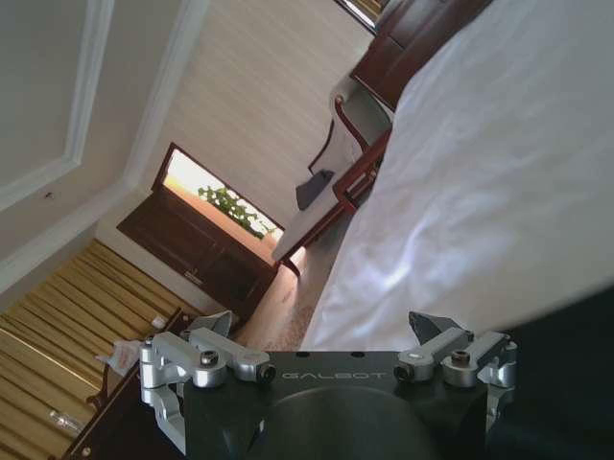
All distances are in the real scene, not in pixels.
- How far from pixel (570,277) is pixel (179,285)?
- Around 4.68 meters, point to point.
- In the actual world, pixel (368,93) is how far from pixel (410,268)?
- It comes to 2.99 meters.
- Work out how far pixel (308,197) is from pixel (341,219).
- Estimated: 0.41 meters.
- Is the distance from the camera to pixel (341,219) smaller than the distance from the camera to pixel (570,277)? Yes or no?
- No
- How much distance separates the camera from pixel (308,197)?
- Around 3.77 meters.
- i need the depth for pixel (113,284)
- About 4.21 meters.
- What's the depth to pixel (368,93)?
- About 3.14 meters from the camera.
